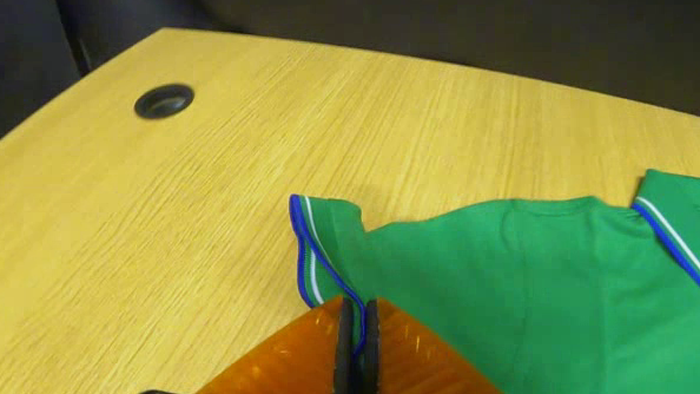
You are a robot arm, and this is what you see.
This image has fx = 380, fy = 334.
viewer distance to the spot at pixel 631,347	14.9 centimetres
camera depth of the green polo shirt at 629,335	15.4 centimetres
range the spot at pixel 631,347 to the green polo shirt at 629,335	0.8 centimetres
